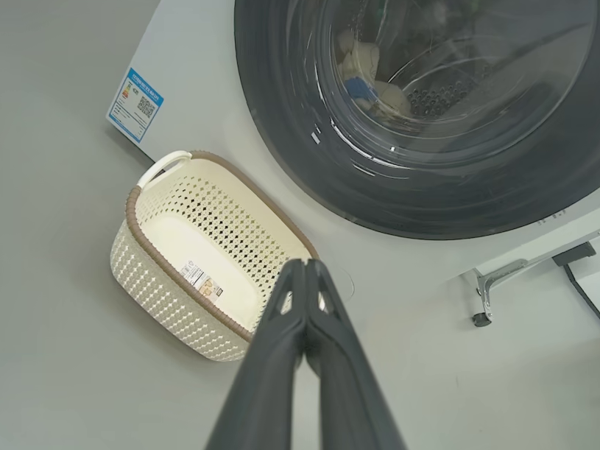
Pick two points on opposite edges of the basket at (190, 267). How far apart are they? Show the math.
True size ≈ 24.5 cm
Opposite edges: (153, 317), (254, 185)
Size in the image = √((254 - 153)² + (317 - 185)²) = 166 px
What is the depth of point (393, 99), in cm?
48.7
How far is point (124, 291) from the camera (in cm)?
50.0
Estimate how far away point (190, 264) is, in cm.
59.2
